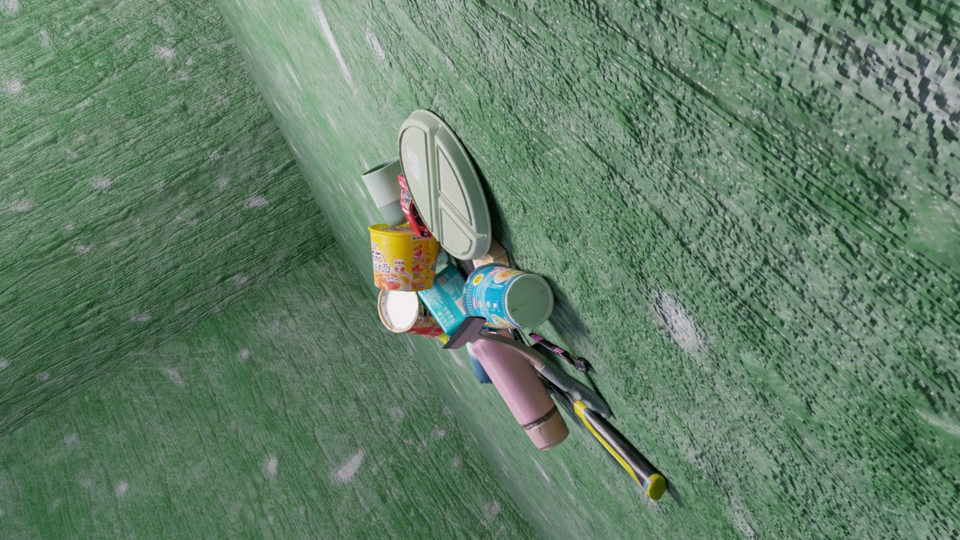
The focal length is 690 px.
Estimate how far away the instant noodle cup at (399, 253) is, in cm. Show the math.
Edge pixels: (371, 249), (439, 249)
Physical size across the view: about 12.5 cm
Size in pixels = 439 - 371 = 68 px
Distance = focal length * physical size / size in pixels = 690 * 12.5 / 68 = 126.8 cm
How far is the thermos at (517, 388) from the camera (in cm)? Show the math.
Edge pixels: (484, 340), (555, 446)
Physical size across the view: about 20.1 cm
Size in pixels = sqrt((555 - 484)^2 + (446 - 340)^2) = 128 px
Distance = focal length * physical size / size in pixels = 690 * 20.1 / 128 = 108.4 cm
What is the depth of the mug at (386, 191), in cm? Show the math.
Edge pixels: (378, 165), (404, 222)
Physical size across the view: about 11.4 cm
Size in pixels = sqrt((404 - 378)^2 + (222 - 165)^2) = 63 px
Distance = focal length * physical size / size in pixels = 690 * 11.4 / 63 = 124.9 cm
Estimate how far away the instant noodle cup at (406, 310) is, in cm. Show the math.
Edge pixels: (380, 319), (440, 326)
Physical size across the view: about 12.4 cm
Size in pixels = sqrt((440 - 380)^2 + (326 - 319)^2) = 60 px
Distance = focal length * physical size / size in pixels = 690 * 12.4 / 60 = 142.6 cm
